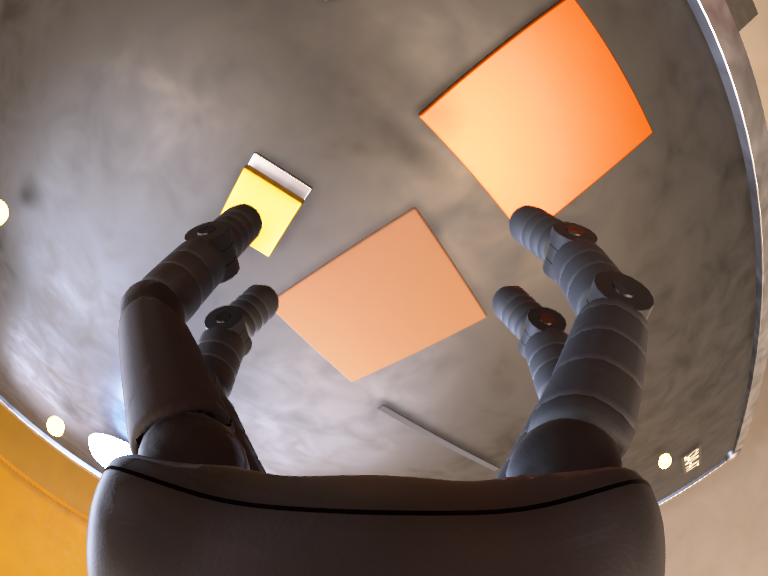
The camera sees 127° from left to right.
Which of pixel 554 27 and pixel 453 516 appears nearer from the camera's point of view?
pixel 453 516

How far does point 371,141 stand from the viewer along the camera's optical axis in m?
0.215

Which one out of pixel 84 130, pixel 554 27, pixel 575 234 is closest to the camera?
pixel 575 234

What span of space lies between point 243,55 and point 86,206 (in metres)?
0.206

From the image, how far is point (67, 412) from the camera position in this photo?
0.452m

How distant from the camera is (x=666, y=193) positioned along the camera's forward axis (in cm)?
22.3

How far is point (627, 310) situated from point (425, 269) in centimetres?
20.3

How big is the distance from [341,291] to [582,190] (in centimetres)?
20.3

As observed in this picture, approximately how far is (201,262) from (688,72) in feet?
1.140

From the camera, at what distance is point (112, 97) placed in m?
0.182

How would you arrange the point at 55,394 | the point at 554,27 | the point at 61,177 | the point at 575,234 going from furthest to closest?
the point at 55,394 → the point at 61,177 → the point at 554,27 → the point at 575,234

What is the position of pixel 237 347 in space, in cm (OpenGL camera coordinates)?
(-5.3, -2.2, -11.7)

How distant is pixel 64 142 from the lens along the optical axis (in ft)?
0.640

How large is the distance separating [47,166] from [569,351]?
408mm

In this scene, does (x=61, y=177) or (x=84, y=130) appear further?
(x=61, y=177)

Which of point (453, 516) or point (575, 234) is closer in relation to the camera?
point (453, 516)

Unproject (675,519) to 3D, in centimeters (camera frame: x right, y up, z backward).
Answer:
(227.5, -180.7, -157.3)

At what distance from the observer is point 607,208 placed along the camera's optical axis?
0.235m

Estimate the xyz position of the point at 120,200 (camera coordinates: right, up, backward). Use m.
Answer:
(-0.227, 0.075, -0.231)

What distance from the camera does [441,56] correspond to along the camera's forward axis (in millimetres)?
182

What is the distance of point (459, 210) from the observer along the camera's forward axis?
242 mm

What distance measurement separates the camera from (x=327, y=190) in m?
0.234

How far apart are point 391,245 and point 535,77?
15.7 cm
